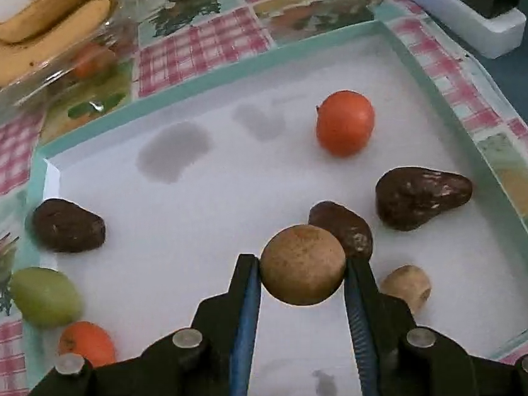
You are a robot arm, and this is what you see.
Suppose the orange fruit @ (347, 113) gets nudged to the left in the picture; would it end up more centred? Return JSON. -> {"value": "yes"}
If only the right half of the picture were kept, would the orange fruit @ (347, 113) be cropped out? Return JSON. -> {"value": "no"}
